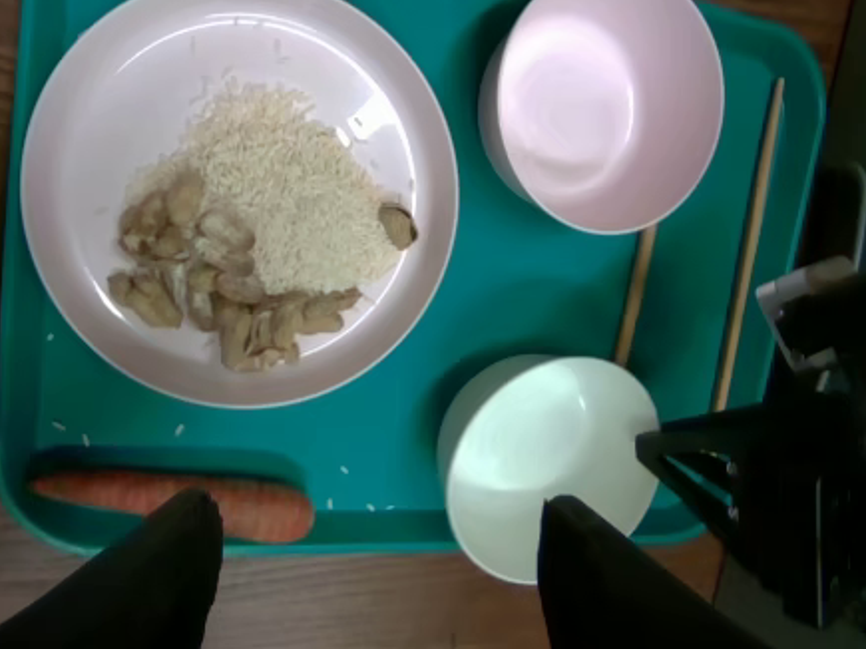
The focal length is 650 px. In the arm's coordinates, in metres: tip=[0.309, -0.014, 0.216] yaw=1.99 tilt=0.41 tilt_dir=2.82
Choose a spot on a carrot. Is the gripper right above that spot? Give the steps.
Carrot: pixel (267, 510)
Where the gripper would land: (249, 299)
Offset right in the image ~ 0.007 m
Offset up in the image ~ -0.100 m
Image right, in the arm's axes = (cos(yaw), sin(yaw)) = (cos(1.99), sin(1.99)) = (-0.407, 0.913)
Image up, in the arm's axes = (-sin(yaw), cos(yaw)) = (-0.913, -0.407)
Move = offset right * image right + offset up * image up = 0.007 * (-0.407, 0.913) + (-0.100) * (-0.913, -0.407) = (0.088, 0.047) m
Target = tip + move = (0.309, -0.014) + (0.088, 0.047) = (0.397, 0.033) m
Distance to move = sqrt(0.088**2 + 0.047**2) = 0.100 m
Lined up (within 0.02 m)? 0.100 >= 0.02, so no
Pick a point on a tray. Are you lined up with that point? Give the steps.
Tray: pixel (532, 289)
Where the gripper would land: (249, 299)
Offset right in the image ~ 0.151 m
Offset up in the image ~ -0.004 m
Image right, in the arm's axes = (cos(yaw), sin(yaw)) = (cos(1.99), sin(1.99)) = (-0.407, 0.913)
Image up, in the arm's axes = (-sin(yaw), cos(yaw)) = (-0.913, -0.407)
Move = offset right * image right + offset up * image up = 0.151 * (-0.407, 0.913) + (-0.004) * (-0.913, -0.407) = (-0.058, 0.139) m
Target = tip + move = (0.309, -0.014) + (-0.058, 0.139) = (0.251, 0.125) m
Distance to move = sqrt((-0.058)**2 + 0.139**2) = 0.151 m
Lined up (within 0.02 m)? 0.151 >= 0.02, so no
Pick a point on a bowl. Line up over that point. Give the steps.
Bowl: pixel (604, 88)
Where the gripper would land: (249, 299)
Offset right in the image ~ 0.184 m
Offset up in the image ~ 0.102 m
Image right, in the arm's axes = (cos(yaw), sin(yaw)) = (cos(1.99), sin(1.99)) = (-0.407, 0.913)
Image up, in the arm's axes = (-sin(yaw), cos(yaw)) = (-0.913, -0.407)
Move = offset right * image right + offset up * image up = 0.184 * (-0.407, 0.913) + 0.102 * (-0.913, -0.407) = (-0.168, 0.126) m
Target = tip + move = (0.309, -0.014) + (-0.168, 0.126) = (0.141, 0.112) m
Distance to move = sqrt((-0.168)**2 + 0.126**2) = 0.210 m
Lined up already (within 0.02 m)? 0.210 >= 0.02, so no
